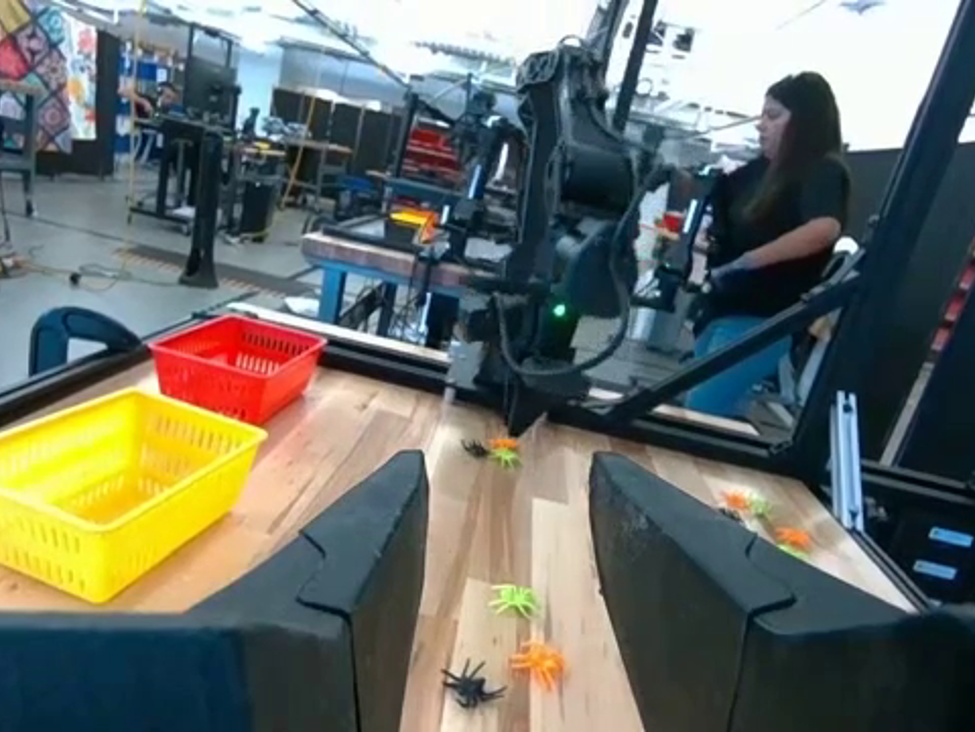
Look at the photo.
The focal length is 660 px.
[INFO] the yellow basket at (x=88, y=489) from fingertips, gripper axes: left by 25 cm / down by 16 cm / forward by 28 cm
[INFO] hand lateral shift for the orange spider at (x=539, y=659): right by 4 cm
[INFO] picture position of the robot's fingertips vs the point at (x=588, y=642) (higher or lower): higher
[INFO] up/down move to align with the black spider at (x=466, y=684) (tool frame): down by 22 cm
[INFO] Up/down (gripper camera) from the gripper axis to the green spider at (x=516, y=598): down
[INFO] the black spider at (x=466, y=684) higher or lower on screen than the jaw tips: lower
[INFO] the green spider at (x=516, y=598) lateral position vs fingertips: right by 3 cm
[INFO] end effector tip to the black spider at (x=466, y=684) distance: 28 cm
